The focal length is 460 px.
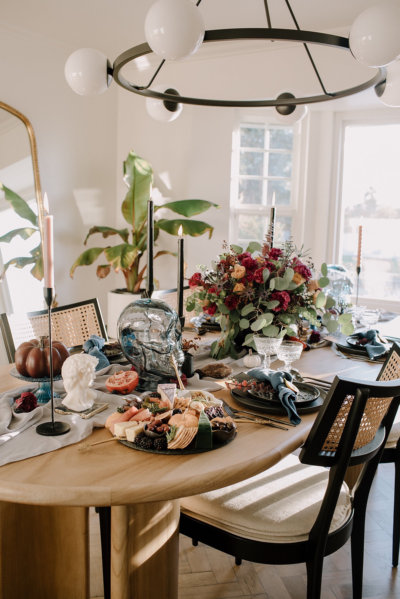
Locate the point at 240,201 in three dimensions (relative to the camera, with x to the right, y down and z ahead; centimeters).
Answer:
(37, -91, 422)

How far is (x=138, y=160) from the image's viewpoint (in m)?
3.72

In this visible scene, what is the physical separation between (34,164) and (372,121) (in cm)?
287

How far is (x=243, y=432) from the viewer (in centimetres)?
108

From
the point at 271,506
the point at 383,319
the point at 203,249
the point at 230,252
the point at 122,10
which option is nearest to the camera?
the point at 271,506

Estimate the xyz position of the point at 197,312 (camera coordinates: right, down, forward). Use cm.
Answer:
(-1, 6, 199)

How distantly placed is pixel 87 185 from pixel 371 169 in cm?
254

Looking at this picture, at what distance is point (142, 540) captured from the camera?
3.48 ft

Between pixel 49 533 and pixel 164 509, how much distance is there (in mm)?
440

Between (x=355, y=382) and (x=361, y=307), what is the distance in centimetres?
128

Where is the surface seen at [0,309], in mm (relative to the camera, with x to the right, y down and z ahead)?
(-1499, 76, 3434)

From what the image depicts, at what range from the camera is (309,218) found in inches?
163

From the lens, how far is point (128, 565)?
41.4 inches

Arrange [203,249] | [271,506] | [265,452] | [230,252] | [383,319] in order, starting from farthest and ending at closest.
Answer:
[203,249] > [383,319] > [230,252] > [271,506] > [265,452]

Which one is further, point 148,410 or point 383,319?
point 383,319

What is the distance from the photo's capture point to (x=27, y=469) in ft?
2.85

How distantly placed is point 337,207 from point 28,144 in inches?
106

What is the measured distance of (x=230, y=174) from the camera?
401 cm

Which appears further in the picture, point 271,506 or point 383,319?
point 383,319

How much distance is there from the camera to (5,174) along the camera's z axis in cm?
341

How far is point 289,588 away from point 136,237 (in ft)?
9.46

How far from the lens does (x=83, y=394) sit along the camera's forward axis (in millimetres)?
1136
